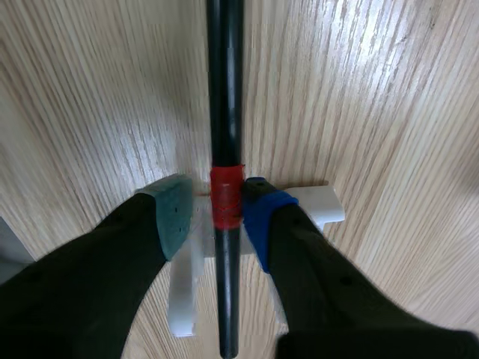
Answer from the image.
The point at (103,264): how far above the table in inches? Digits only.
2.8
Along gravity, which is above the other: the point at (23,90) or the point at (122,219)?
point at (122,219)
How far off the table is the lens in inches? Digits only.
4.4
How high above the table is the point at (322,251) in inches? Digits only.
2.9
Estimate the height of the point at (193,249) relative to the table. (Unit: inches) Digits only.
1.1
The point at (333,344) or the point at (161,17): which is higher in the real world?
point at (333,344)
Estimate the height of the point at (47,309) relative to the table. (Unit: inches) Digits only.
3.3
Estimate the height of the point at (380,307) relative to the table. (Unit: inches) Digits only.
3.5
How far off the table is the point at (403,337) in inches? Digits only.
3.9
